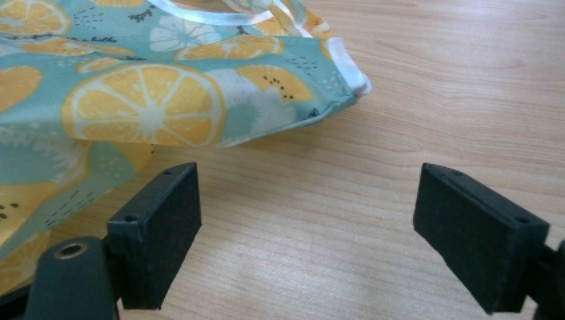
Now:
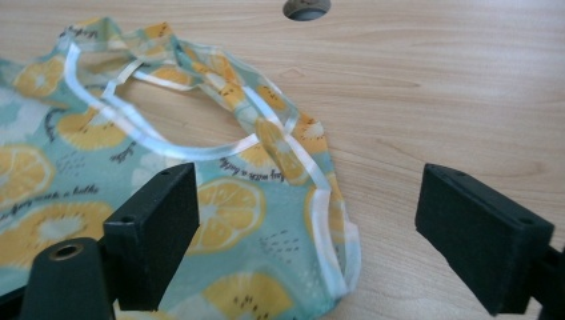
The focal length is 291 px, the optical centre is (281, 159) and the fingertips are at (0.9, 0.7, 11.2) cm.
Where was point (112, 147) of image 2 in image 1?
[131, 7]
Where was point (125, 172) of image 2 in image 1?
[144, 30]
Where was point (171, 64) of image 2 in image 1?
out of view
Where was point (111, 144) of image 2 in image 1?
[130, 5]
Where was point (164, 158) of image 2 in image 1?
[183, 20]
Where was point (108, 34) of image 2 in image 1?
out of view
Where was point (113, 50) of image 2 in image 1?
out of view
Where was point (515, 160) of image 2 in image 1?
[498, 58]
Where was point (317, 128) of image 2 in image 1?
[324, 26]
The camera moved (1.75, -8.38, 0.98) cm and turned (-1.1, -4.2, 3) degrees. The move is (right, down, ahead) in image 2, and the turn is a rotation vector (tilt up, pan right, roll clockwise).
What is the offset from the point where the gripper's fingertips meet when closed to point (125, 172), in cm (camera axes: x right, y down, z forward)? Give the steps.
Match in image 1: (144, 30)
Lens distortion: small
Corrected for the turn = (144, 30) rotated by (1.1, 4.2, -3) degrees = (162, 34)
Disparity in y = 34 - 172 = -138 px
Pixels from centre = 34 - 159 = -125 px
Depth = (focal length × move down - pixels from centre × move ahead) / disparity = (291 × (-8.38) - (-125) × 0.98) / (-138) = (-2438.58 - (-122.5)) / (-138) = -2316.08 / (-138) = 16.8 cm
Right of the camera = (x - centre x) × depth / focal length = (125 - 281) × 16.8 / 291 = -9.0 cm
Down from the camera = (y - centre y) × depth / focal length = (172 - 159) × 16.8 / 291 = 0.8 cm
Offset = (right, down, depth) - fingertips = (-9.0, 0.8, 16.8) - (0.9, 0.7, 11.2) = (-9.9, 0.1, 5.6) cm
Would the fingertips close on that exact spot? no
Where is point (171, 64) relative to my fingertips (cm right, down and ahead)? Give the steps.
Match in image 1: out of view, so can't triangulate
Estimated depth ≈ 25.5 cm
Right of the camera ≈ -9.8 cm
Down from the camera ≈ -8.4 cm
Offset = (right, down, depth) - fingertips = (-9.8, -8.4, 25.5) - (0.9, 0.7, 11.2) = (-10.7, -9.1, 14.3) cm
Would the fingertips close on that exact spot? no
